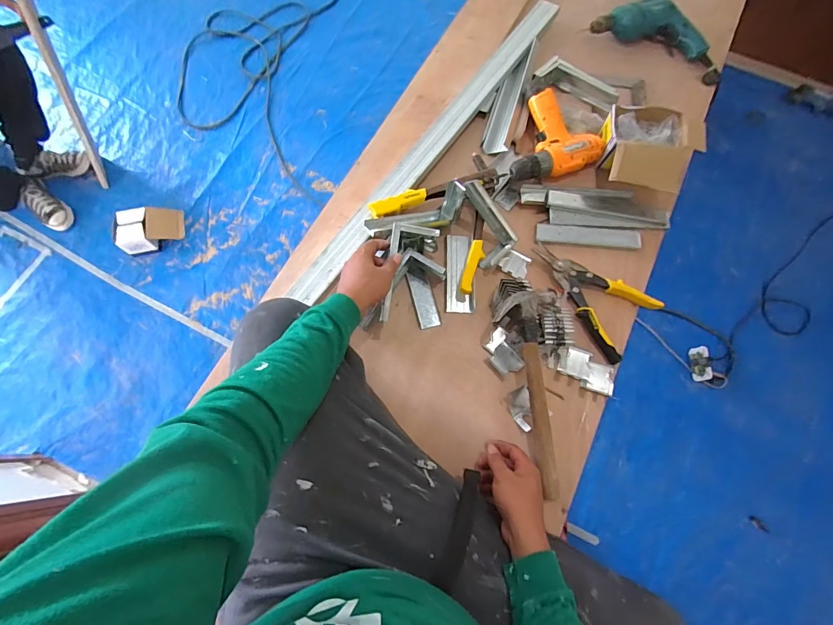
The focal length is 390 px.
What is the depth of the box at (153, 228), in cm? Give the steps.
Opposite edges: (113, 235), (185, 224)
True span across the view ≈ 27.0 cm
Span in pixels = √((185 − 113)² + (235 − 224)²) = 73 px
Distance = focal length × true span / span in pixels = 390 × 27.0 / 73 = 144.2 cm
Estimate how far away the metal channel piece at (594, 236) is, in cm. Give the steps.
Opposite edges: (535, 232), (641, 240)
True span across the view ≈ 20.3 cm
Span in pixels = √((641 − 535)² + (240 − 232)²) = 106 px
Distance = focal length × true span / span in pixels = 390 × 20.3 / 106 = 74.7 cm
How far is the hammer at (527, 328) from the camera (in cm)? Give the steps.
Opposite edges: (522, 281), (544, 498)
True span across the view ≈ 33.7 cm
Span in pixels = √((544 − 522)² + (498 − 281)²) = 218 px
Distance = focal length × true span / span in pixels = 390 × 33.7 / 218 = 60.3 cm
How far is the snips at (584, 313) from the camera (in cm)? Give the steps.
Opposite edges: (536, 247), (617, 363)
True span across the view ≈ 25.4 cm
Span in pixels = √((617 − 536)² + (363 − 247)²) = 141 px
Distance = focal length × true span / span in pixels = 390 × 25.4 / 141 = 70.3 cm
